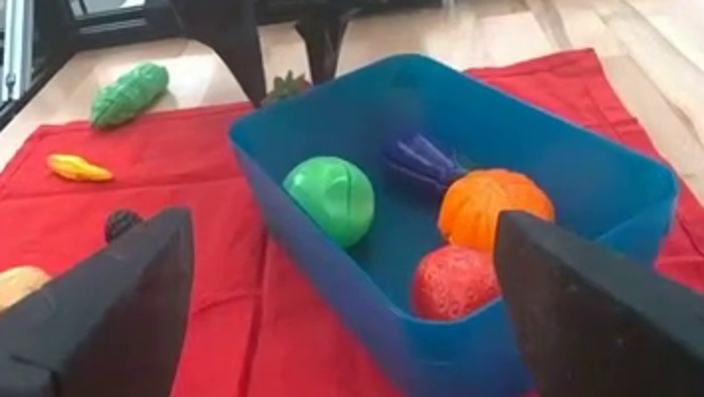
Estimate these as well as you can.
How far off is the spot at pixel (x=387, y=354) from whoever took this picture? 26.2 centimeters.
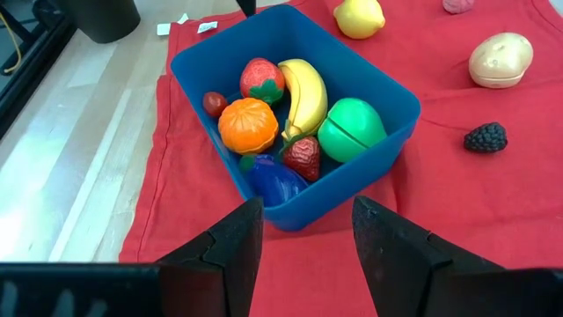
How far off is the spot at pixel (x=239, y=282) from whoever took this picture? 6.9 centimeters.
